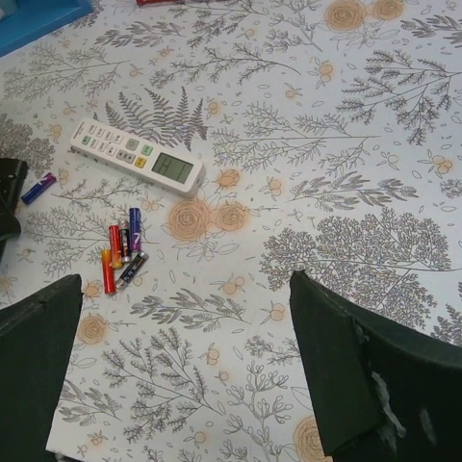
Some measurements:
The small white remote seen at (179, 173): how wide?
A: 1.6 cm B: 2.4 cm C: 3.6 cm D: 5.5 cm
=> C
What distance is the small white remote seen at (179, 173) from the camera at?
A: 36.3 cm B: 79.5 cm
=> A
